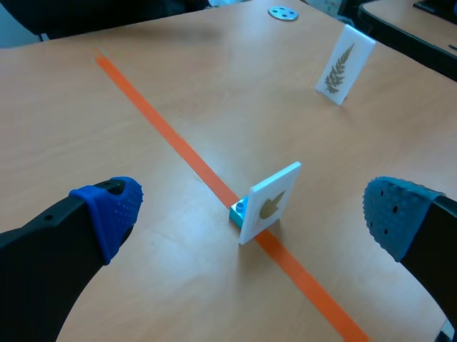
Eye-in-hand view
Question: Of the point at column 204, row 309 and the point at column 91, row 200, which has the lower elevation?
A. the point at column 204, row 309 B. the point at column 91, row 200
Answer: A

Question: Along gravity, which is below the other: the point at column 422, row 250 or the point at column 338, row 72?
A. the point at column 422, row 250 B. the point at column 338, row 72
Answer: B

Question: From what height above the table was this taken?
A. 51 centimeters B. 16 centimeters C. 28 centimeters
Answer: C

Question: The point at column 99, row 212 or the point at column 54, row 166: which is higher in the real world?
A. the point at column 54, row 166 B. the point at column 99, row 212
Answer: B

